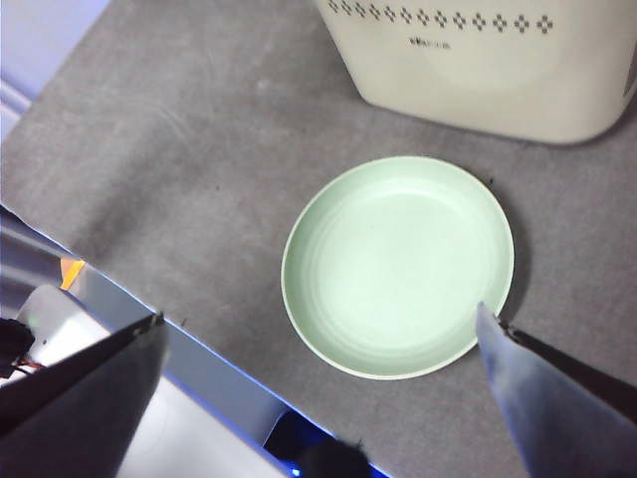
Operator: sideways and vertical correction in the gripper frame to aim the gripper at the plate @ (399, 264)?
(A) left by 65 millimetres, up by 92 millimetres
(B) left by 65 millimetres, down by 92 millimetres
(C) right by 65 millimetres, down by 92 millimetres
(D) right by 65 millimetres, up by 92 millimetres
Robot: (C) right by 65 millimetres, down by 92 millimetres
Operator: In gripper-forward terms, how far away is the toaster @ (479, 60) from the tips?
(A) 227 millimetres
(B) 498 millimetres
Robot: (A) 227 millimetres
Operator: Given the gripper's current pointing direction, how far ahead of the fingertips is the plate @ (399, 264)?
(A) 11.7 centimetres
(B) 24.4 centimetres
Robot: (B) 24.4 centimetres
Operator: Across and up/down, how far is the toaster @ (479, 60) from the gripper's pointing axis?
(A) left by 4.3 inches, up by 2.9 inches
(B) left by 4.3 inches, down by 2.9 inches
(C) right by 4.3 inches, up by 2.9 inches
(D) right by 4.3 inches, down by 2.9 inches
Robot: (C) right by 4.3 inches, up by 2.9 inches
